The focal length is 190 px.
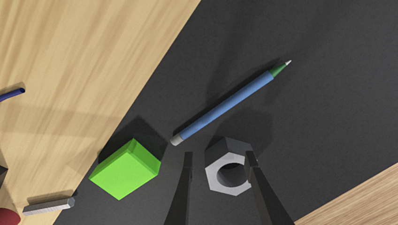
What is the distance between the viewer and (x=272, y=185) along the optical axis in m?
0.174

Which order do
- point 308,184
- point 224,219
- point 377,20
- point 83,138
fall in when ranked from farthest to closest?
point 224,219 → point 308,184 → point 83,138 → point 377,20

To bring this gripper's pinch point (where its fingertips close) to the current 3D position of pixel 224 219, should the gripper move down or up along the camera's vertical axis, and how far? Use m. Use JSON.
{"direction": "down", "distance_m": 0.081}

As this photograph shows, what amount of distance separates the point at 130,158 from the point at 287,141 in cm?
12.5

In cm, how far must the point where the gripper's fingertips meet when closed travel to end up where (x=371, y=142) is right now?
13.2

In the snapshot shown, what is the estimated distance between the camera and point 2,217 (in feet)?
0.570

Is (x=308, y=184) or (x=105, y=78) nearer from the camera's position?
(x=105, y=78)

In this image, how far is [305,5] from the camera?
111 millimetres

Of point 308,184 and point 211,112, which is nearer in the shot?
point 211,112

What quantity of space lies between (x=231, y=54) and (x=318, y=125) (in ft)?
0.294

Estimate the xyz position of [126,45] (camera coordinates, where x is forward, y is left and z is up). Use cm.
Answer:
(11.7, 4.6, 4.2)

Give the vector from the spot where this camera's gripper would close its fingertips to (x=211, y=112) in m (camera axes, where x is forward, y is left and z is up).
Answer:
(0.008, 0.005, 0.032)

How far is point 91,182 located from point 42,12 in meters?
0.138

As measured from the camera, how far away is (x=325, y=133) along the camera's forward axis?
0.150 meters

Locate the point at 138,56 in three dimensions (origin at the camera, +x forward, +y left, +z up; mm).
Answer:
(120, 39, 36)

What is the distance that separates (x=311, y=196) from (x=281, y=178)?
0.042 metres

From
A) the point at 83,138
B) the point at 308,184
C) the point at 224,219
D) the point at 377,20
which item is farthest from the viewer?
the point at 224,219

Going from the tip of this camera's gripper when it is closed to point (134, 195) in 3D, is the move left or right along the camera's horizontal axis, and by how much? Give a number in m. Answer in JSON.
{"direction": "left", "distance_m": 0.075}

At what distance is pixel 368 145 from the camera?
6.10 inches

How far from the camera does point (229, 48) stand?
0.398 feet

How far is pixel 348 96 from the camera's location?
13.6 centimetres

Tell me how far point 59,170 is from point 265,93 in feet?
0.596

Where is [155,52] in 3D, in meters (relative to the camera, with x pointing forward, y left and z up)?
(0.119, 0.028, 0.038)

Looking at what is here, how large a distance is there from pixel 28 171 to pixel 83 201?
54 millimetres

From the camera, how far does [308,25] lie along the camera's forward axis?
0.116m

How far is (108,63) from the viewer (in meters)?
0.122
